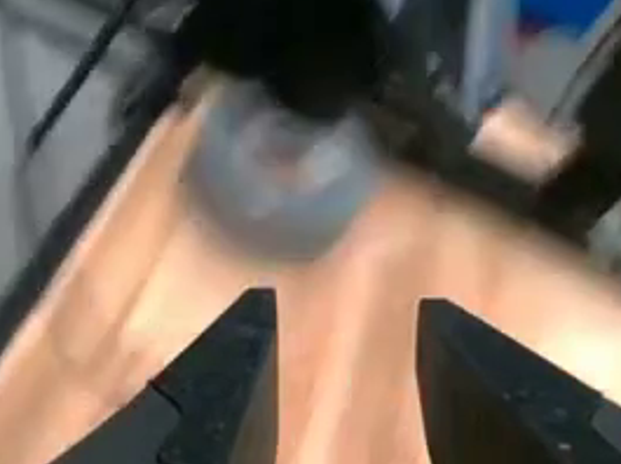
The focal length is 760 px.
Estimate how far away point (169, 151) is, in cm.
58.7
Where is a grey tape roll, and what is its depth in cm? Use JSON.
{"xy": [284, 207], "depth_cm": 52.0}
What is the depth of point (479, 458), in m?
0.080
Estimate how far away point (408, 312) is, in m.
0.571
